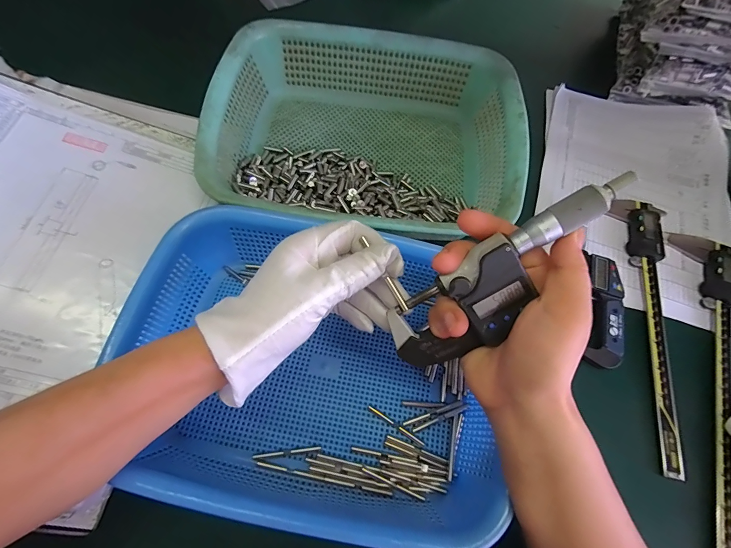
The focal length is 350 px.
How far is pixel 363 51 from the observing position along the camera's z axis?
1.252 feet

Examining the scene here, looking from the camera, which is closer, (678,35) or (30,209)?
(30,209)

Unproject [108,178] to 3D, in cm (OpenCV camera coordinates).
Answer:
(-23.3, -8.6, 31.8)

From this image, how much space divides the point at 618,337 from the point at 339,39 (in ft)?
1.347

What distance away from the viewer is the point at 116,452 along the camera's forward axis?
0.637ft

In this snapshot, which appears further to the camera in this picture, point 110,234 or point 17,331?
point 110,234

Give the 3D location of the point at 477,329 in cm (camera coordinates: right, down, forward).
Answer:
(6.6, 3.3, 20.8)

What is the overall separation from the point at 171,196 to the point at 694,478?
0.519 metres

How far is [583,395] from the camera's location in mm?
345

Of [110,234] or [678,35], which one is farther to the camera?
[678,35]

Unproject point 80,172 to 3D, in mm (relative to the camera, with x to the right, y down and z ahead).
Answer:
(-251, -89, 309)

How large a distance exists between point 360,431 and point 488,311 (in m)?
0.159

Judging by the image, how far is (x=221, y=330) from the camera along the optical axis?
19.2 cm

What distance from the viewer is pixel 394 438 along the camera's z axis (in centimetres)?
29.1

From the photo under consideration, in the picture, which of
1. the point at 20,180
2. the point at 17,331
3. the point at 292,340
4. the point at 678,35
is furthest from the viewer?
the point at 678,35

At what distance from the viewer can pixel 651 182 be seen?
425mm

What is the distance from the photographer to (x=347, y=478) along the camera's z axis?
27.6 centimetres

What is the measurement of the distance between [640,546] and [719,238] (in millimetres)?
366

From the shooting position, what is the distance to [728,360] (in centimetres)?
33.3

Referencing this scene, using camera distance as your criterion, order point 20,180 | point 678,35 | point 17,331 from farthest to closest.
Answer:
point 678,35, point 20,180, point 17,331

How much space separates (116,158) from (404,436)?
14.07 inches

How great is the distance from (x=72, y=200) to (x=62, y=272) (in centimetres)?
6.7

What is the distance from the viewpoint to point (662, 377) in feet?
1.074
